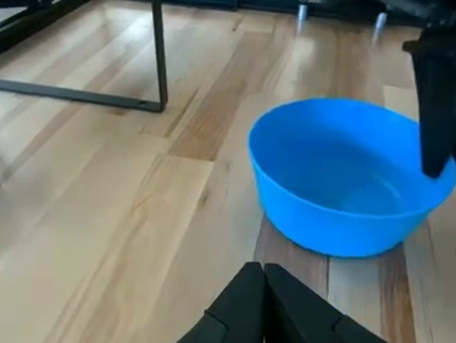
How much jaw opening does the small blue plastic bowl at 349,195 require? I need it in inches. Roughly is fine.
4 in
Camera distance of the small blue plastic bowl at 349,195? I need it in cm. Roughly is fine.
27 cm
